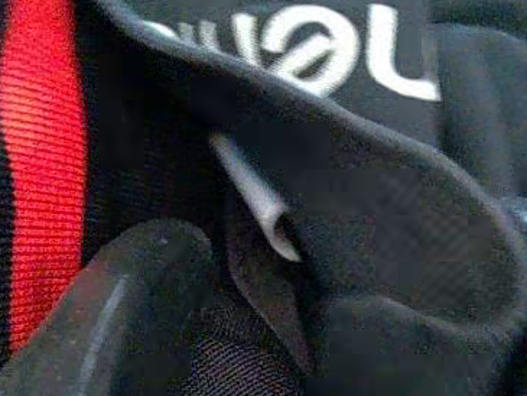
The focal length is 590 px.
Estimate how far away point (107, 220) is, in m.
0.10
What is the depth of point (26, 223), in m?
0.09
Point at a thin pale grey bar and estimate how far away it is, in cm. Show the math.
Location: (256, 198)
Endpoints: (224, 135), (299, 261)
Apparent span = sqrt((299 - 224)^2 + (261 - 135)^2) = 147 px
Physical span: about 2.6 cm
Distance from the camera = focal length * physical span / apparent span = 590 * 2.6 / 147 = 10.4 cm
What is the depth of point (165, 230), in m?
0.09
